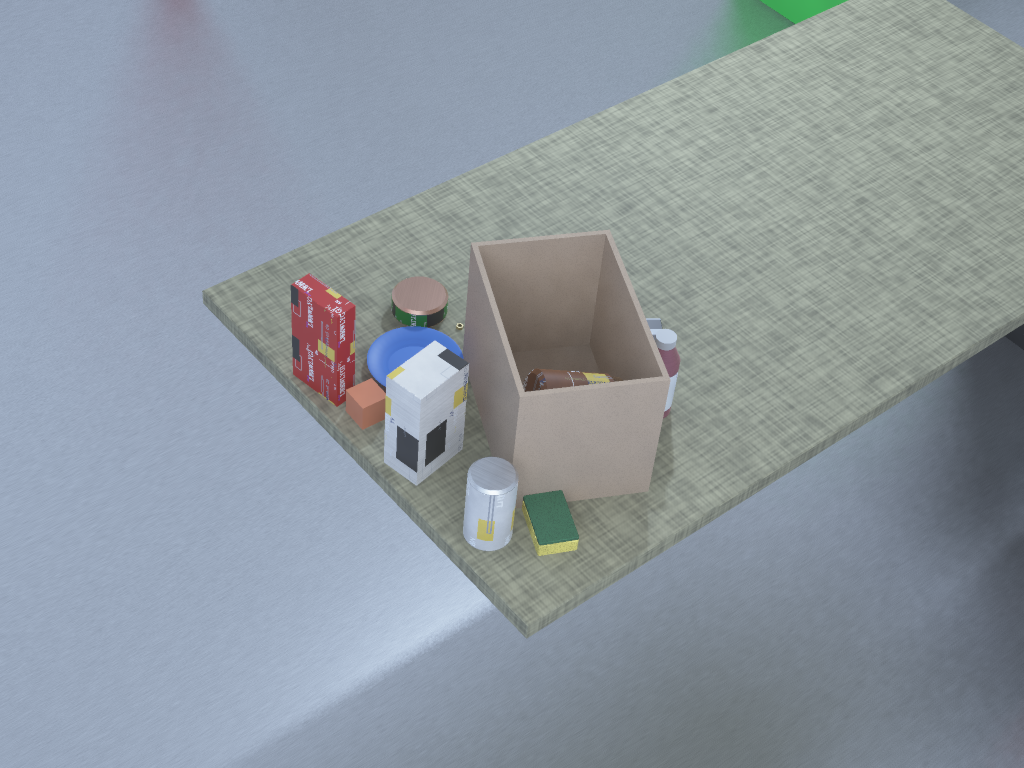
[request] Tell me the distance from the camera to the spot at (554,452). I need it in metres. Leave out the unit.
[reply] 2.24
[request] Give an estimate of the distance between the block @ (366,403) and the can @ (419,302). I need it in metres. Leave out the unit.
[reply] 0.23
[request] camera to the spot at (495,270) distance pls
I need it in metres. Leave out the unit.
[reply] 2.38
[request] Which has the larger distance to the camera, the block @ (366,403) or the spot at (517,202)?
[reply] spot at (517,202)
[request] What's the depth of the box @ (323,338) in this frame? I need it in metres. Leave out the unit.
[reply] 2.34
